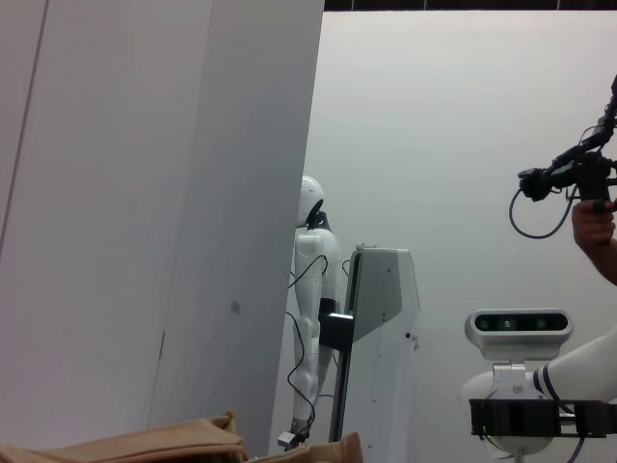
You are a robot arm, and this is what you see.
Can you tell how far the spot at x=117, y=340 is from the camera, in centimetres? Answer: Its depth is about 87.6 centimetres.
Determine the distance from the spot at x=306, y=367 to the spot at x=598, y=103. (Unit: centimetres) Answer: They're about 181.8 centimetres apart.
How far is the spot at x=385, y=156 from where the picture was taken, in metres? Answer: Close to 2.911 metres.
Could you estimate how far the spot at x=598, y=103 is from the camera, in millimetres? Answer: 2738 millimetres, roughly.
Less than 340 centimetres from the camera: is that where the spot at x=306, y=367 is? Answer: Yep.
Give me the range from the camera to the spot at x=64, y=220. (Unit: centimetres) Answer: Roughly 73.8 centimetres from the viewpoint.
